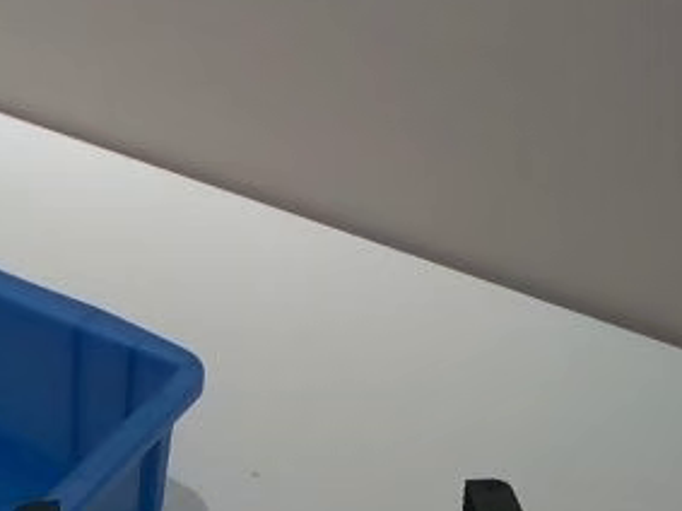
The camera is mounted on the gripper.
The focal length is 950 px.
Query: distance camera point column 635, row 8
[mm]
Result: about 464 millimeters
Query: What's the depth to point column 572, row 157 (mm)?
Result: about 510 millimeters
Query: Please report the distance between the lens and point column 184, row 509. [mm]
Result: about 364 millimeters
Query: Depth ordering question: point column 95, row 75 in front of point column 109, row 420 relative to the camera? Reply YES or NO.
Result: NO
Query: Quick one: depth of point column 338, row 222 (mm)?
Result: about 586 millimeters
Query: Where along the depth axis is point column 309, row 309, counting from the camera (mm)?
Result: about 495 millimeters
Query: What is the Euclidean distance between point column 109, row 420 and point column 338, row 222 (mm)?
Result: about 263 millimeters
